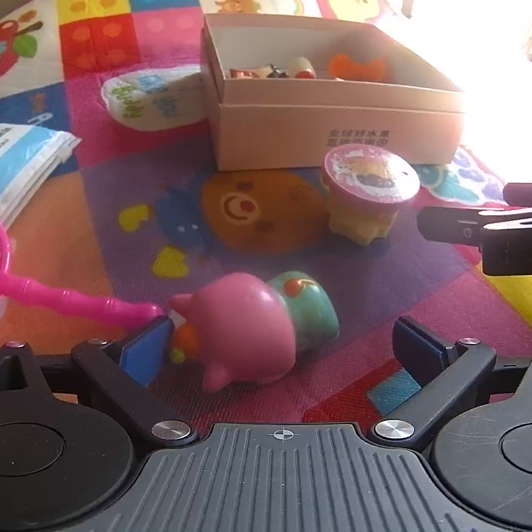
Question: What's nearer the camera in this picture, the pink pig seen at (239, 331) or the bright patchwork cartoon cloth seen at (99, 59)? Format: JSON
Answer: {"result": "pink pig"}

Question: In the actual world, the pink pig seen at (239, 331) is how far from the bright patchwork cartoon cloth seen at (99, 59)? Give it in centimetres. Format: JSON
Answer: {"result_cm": 40.0}

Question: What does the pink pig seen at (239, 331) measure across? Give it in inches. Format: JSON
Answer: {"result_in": 1.7}

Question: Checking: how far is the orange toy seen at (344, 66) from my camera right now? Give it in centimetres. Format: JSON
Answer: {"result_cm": 38.4}

